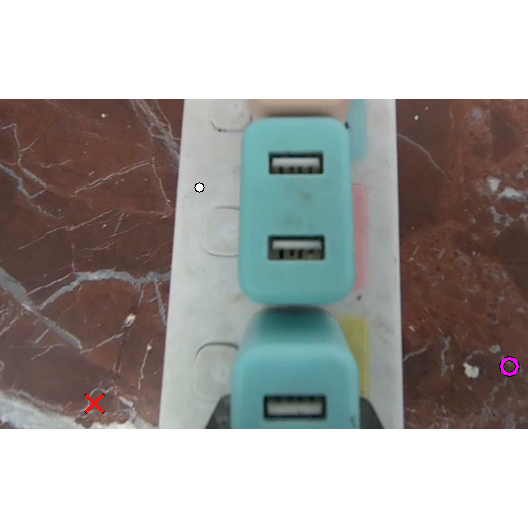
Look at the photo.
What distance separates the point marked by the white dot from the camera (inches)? 5.2
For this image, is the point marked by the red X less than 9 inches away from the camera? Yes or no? Yes.
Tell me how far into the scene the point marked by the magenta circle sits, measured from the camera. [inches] 6.0
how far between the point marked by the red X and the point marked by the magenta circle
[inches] 6.5
